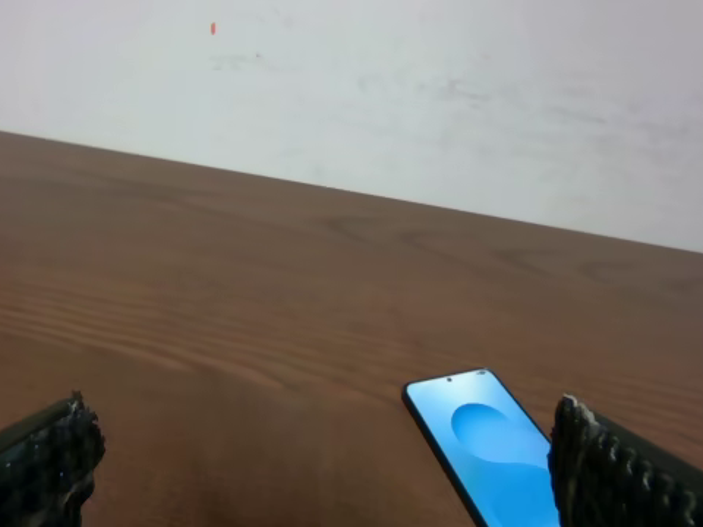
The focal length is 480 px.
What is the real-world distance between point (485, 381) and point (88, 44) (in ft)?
1.88

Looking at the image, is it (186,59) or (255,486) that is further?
(186,59)

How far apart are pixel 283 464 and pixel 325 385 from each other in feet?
0.23

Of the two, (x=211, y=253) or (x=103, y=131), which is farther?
(x=103, y=131)

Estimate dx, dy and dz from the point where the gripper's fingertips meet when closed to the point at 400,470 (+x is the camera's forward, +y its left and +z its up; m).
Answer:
(0.187, -0.034, -0.089)

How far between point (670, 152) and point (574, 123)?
12.1 cm

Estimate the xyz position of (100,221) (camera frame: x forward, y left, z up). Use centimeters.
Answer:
(45.9, 24.9, 4.1)

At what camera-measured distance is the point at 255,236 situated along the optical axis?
19.13 inches

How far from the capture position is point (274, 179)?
2.014 ft

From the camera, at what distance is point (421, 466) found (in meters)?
0.29

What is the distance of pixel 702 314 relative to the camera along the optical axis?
1.644ft

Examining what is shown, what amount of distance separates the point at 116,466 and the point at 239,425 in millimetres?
71

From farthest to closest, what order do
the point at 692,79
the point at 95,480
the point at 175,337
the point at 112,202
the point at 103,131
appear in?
1. the point at 103,131
2. the point at 692,79
3. the point at 112,202
4. the point at 175,337
5. the point at 95,480

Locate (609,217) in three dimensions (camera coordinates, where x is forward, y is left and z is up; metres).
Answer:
(0.618, -0.328, 0.059)

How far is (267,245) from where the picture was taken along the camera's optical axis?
0.47 meters

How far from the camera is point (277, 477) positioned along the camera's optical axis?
264 mm

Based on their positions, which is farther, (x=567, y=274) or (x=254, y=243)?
(x=567, y=274)

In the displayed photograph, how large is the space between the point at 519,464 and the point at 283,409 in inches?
5.84

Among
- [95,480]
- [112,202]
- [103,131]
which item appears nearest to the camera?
[95,480]

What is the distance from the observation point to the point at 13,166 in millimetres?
532

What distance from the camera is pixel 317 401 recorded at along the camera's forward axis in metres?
0.32

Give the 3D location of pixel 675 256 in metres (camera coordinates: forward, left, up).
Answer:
(0.615, -0.409, 0.008)

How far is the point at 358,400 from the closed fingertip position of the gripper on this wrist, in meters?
0.23

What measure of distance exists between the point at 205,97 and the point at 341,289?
0.32 meters

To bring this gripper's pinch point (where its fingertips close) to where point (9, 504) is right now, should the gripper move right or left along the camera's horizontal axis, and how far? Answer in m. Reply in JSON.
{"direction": "left", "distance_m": 0.045}

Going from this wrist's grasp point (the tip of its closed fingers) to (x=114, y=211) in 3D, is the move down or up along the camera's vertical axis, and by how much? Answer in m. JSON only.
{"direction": "up", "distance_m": 0.087}

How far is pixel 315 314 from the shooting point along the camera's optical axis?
0.39 meters
